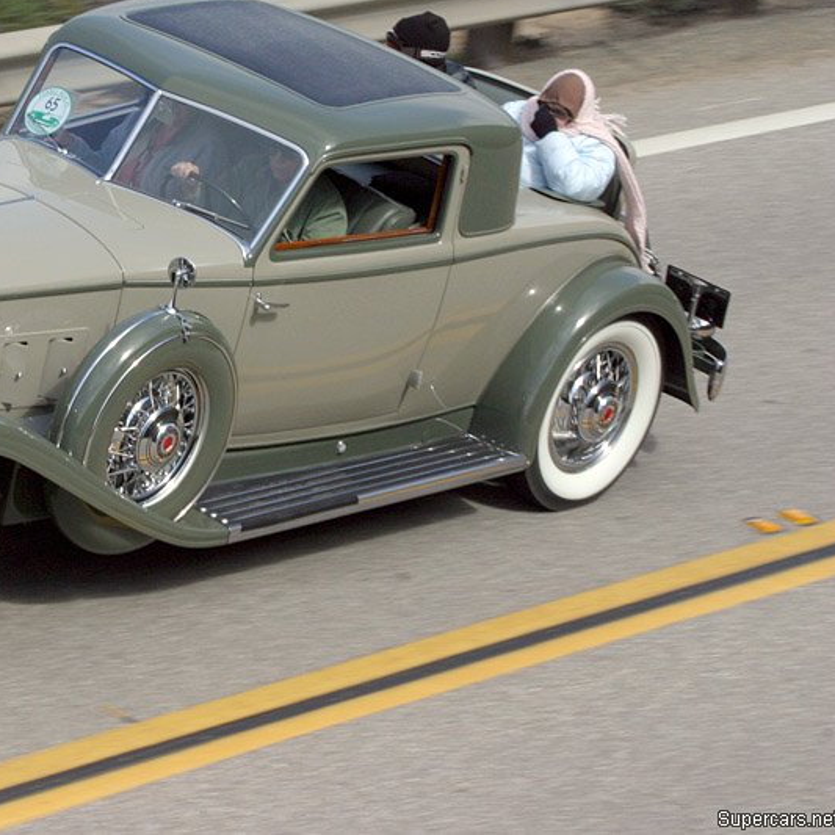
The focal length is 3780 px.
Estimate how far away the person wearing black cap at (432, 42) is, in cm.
1507.0
